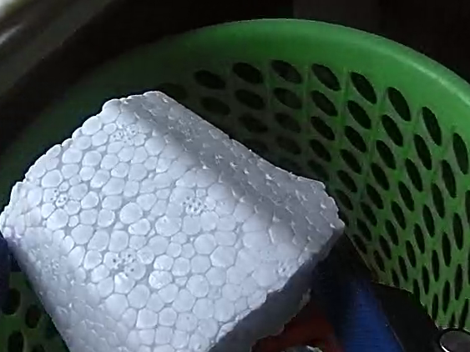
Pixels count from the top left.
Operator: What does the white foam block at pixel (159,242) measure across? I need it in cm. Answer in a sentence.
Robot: In reality, the white foam block at pixel (159,242) is 5.9 cm wide.
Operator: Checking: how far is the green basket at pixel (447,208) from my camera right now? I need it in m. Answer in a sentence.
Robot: Measured from the camera, the green basket at pixel (447,208) is 0.249 m away.
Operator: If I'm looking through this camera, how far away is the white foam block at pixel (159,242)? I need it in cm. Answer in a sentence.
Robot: The camera is separated from the white foam block at pixel (159,242) by 9.9 cm.
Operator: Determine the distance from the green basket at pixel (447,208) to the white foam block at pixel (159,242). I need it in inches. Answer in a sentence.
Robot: The segment joining the green basket at pixel (447,208) and the white foam block at pixel (159,242) has a length of 8.6 in.
